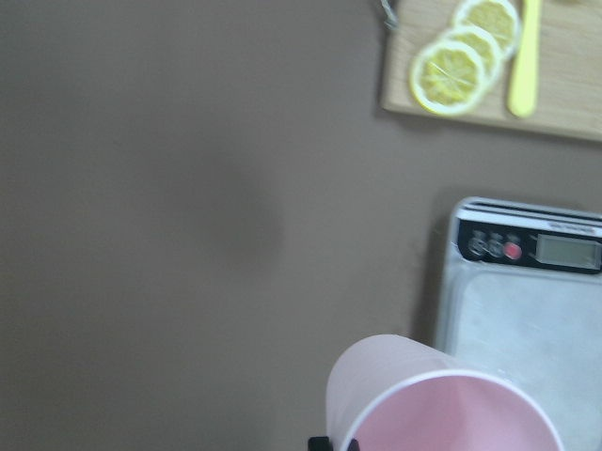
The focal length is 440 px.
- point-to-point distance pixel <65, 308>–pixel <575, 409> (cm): 39
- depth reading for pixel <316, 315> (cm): 35
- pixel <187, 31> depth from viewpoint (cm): 33
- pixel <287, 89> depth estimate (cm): 34
